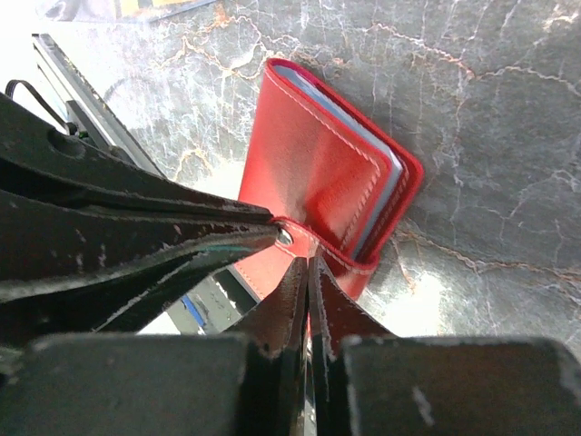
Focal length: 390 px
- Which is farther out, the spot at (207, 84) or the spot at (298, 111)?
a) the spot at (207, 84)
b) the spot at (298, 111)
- a) the spot at (207, 84)
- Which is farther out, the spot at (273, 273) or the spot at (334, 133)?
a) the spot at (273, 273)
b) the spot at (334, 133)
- a) the spot at (273, 273)
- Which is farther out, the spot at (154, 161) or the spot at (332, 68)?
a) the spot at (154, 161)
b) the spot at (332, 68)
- a) the spot at (154, 161)
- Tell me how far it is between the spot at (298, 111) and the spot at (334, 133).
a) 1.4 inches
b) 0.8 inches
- b) 0.8 inches
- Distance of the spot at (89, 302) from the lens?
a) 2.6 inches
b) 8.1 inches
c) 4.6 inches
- c) 4.6 inches
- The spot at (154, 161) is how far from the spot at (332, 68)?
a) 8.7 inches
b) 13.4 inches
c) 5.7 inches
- a) 8.7 inches
